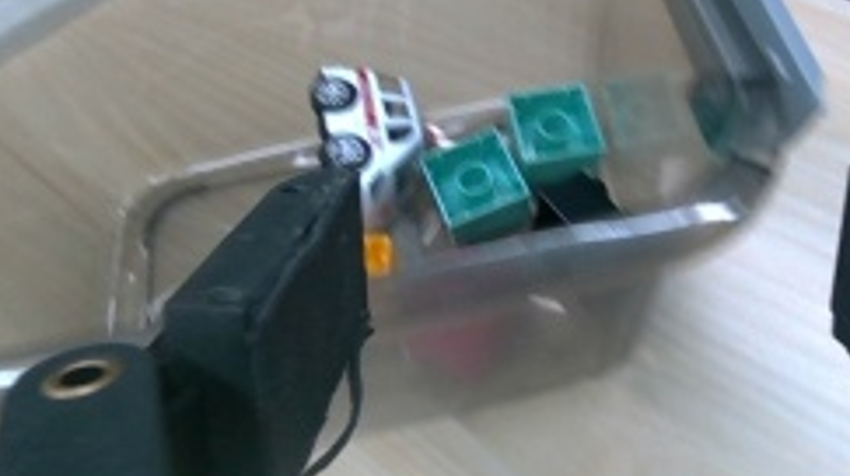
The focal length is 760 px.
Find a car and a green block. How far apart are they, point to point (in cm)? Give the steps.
Car: at (362, 103), depth ≈ 28.2 cm
Green block: at (480, 190), depth ≈ 27.7 cm
Difference in the image plane ≈ 5.5 cm
Depth difference = 28.2 - 27.7 = 0.5 cm
Distance = √(difference in the image plane² + depth difference²) = √(5.5² + 0.5²) = 5.5 cm
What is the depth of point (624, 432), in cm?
25.3
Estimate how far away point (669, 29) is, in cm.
20.1
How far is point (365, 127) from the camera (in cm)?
27.5
